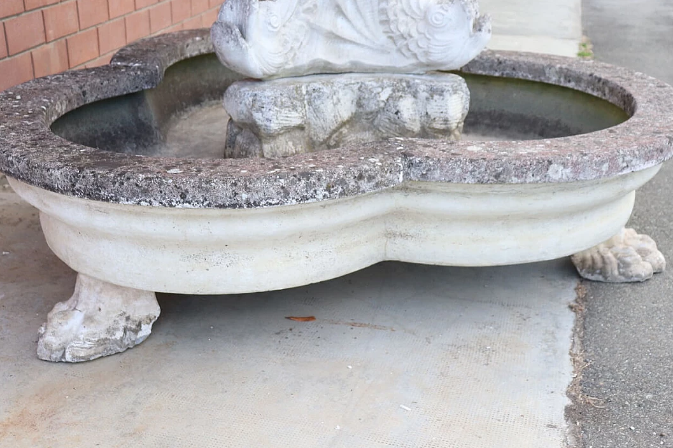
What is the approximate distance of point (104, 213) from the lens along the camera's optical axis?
207 centimetres

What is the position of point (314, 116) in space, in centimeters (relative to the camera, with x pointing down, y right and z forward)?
(-34, -7, 258)

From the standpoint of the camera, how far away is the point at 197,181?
1.91 meters

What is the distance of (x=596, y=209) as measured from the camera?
2456 mm

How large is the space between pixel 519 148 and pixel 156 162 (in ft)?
3.11

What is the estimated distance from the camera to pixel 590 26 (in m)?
7.57

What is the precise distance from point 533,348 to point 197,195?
1105 mm

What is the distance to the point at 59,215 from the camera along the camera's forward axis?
2.17 m

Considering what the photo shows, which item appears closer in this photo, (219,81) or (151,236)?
(151,236)

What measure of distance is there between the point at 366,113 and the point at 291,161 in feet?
2.25

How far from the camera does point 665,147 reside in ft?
7.44

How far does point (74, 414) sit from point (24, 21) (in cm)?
221

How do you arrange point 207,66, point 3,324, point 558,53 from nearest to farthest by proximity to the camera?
1. point 3,324
2. point 207,66
3. point 558,53

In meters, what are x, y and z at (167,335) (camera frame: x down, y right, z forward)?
(0.33, -0.50, 2.40)

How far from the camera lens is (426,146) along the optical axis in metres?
2.20

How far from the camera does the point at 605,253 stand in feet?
9.24

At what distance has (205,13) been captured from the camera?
218 inches

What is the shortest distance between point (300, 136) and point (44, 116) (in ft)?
2.53

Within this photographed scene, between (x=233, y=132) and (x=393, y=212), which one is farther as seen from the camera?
(x=233, y=132)

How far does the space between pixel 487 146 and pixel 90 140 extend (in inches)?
57.7

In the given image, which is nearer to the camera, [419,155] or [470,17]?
[419,155]

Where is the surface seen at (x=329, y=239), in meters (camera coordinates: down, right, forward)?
(0.04, -0.02, 2.21)

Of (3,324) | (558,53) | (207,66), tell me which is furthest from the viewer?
(558,53)
